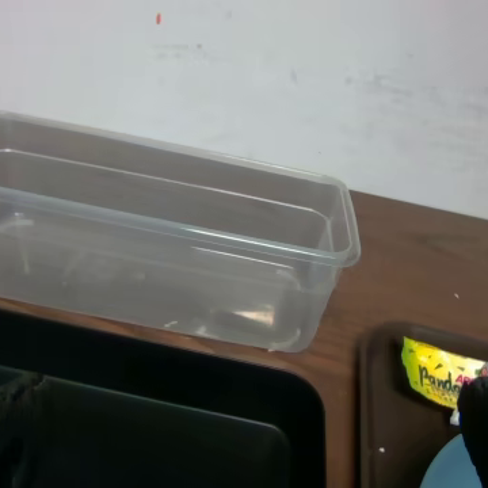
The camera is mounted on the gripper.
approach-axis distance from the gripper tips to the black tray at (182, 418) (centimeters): 12.4
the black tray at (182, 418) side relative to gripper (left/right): left
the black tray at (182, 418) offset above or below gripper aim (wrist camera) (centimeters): down 14.1
